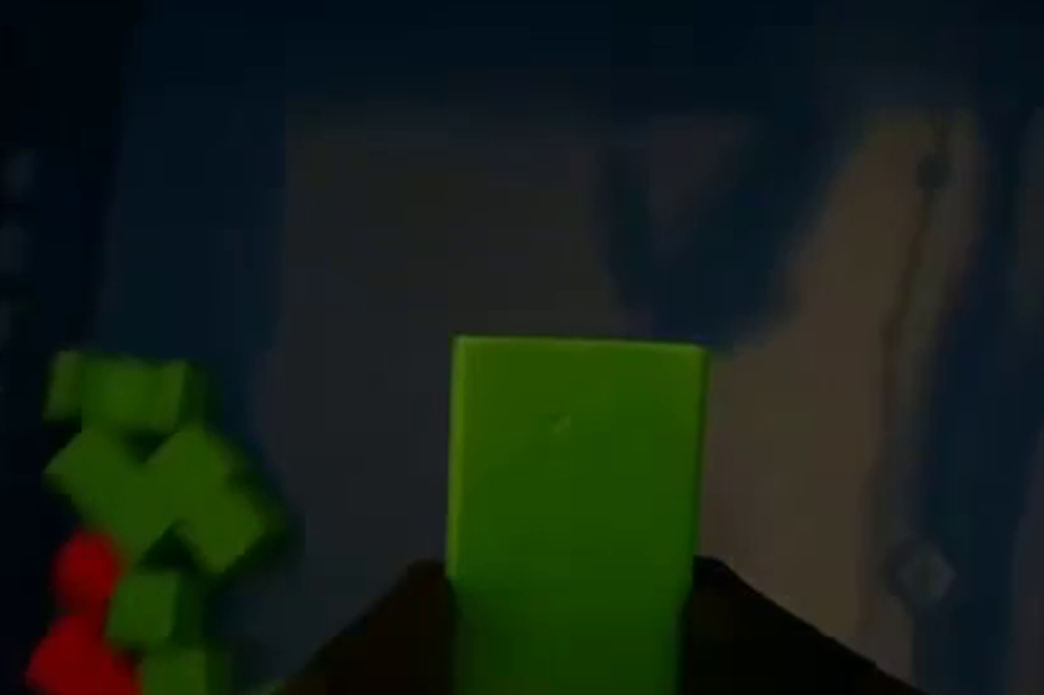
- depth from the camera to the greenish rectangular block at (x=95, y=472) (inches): 13.5
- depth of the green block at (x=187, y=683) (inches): 12.8
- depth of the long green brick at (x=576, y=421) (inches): 3.7
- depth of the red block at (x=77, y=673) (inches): 13.5
